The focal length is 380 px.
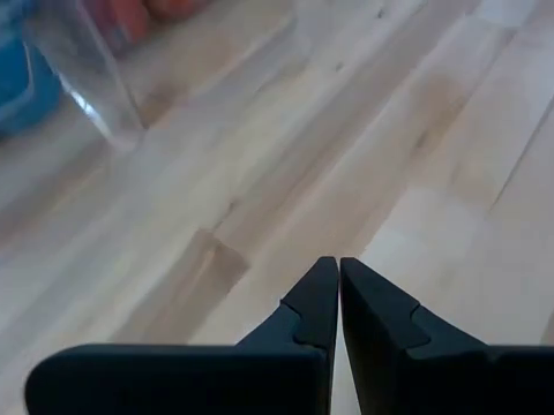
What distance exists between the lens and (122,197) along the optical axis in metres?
0.239

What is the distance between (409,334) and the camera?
6.1 cm

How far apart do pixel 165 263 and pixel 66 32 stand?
8.94 inches

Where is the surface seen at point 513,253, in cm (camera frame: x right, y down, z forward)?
(12.0, 2.3, 18.0)

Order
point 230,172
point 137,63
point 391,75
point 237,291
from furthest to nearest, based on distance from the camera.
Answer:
1. point 137,63
2. point 391,75
3. point 230,172
4. point 237,291

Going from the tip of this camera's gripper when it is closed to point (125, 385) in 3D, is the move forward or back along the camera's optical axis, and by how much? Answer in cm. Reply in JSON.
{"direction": "back", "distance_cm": 7.2}

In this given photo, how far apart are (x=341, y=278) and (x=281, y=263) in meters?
0.107

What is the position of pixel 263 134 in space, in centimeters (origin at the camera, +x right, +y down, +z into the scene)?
(-0.8, -4.9, 25.2)

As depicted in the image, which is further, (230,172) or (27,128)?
(27,128)

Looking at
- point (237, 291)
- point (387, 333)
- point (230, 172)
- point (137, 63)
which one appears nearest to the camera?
point (387, 333)

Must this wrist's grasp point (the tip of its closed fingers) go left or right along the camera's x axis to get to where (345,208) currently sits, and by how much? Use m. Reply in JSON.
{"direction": "right", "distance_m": 0.022}

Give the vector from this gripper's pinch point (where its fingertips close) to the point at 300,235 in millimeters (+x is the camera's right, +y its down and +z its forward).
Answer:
(-4, -5, 97)

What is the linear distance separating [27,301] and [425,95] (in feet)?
0.891

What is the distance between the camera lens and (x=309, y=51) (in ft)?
0.962

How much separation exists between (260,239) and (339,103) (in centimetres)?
11.5

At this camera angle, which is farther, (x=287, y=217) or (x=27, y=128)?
(x=27, y=128)

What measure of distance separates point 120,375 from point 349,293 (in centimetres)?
6.0

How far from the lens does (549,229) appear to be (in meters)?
0.183

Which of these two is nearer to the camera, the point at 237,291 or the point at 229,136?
the point at 237,291

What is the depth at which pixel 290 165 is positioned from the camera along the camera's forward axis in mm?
233

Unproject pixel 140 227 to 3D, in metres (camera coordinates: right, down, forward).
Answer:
(-0.080, 0.012, 0.225)

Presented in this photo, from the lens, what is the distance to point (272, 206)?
0.218 metres

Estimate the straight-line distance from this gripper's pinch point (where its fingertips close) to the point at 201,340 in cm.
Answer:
10.1

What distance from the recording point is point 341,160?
0.752ft

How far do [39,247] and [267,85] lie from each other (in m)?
0.181

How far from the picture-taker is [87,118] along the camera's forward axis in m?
0.287

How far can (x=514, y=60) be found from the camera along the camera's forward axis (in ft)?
0.837
